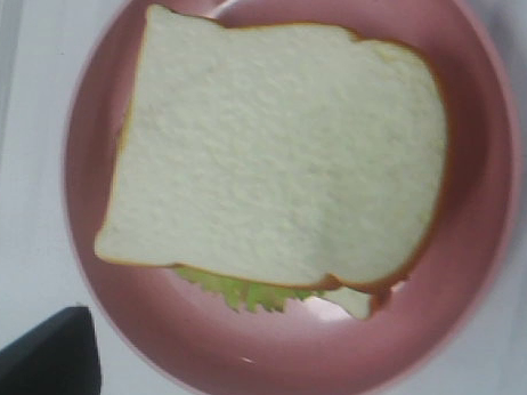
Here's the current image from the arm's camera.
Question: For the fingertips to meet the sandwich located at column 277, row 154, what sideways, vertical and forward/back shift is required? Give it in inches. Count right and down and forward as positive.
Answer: -0.4, -0.2, 4.4

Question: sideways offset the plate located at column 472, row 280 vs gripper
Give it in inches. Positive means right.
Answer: 2.5

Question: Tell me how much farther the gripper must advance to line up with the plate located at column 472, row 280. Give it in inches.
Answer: 3.6

